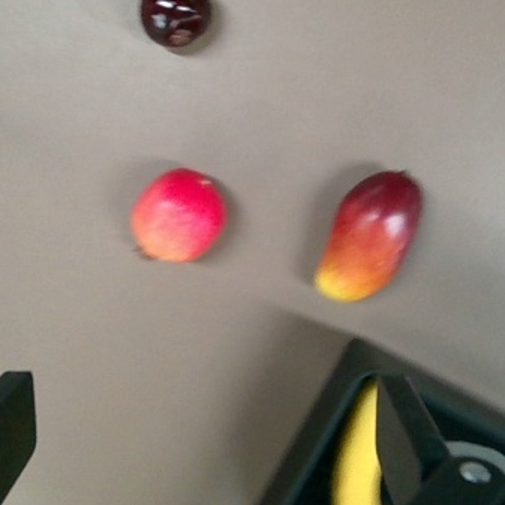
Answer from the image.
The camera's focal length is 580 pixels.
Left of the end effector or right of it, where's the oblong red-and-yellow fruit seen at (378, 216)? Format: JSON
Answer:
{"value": "right"}
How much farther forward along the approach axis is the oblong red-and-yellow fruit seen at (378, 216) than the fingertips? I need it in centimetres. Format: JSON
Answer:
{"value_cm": 30.5}
